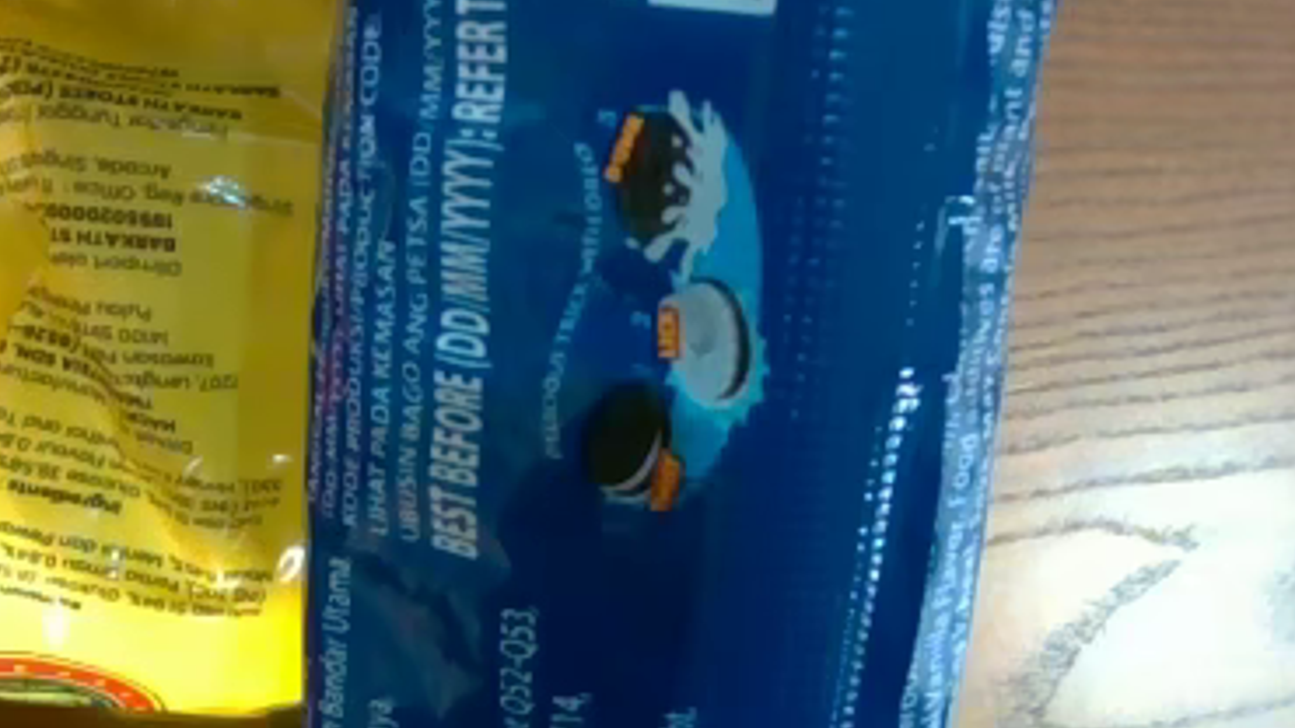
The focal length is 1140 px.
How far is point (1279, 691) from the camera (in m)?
0.30
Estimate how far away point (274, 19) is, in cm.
10.3
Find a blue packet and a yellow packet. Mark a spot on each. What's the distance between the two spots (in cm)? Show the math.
Blue packet: at (698, 19), depth ≈ 5.4 cm
Yellow packet: at (47, 113), depth ≈ 9.8 cm
Offset in the image plane ≈ 5.4 cm
Depth offset = 9.8 - 5.4 = 4.4 cm
Straight-line distance = √(offset in the image plane² + depth offset²) = √(5.4² + 4.4²) = 7.0 cm
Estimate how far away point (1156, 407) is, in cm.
24.0
